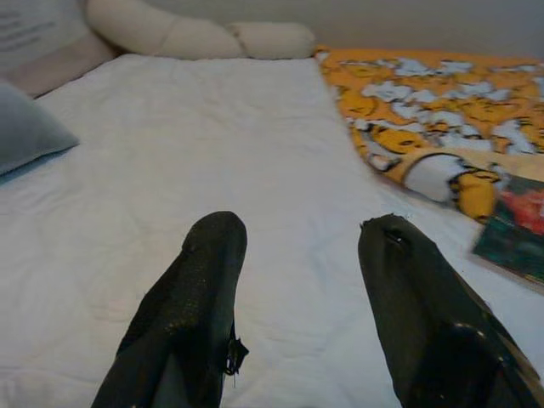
Operator: If I'm looking through this camera, how far away is the spot at x=138, y=78? Tell me briefly.
Robot: Looks like 37.0 inches.
Operator: What depth would a depth sensor at the camera report for the spot at x=43, y=288? Tell me briefly.
Robot: Close to 14.6 inches.
Operator: how about the spot at x=525, y=162, is it farther than 10 inches from the camera
Robot: Yes.
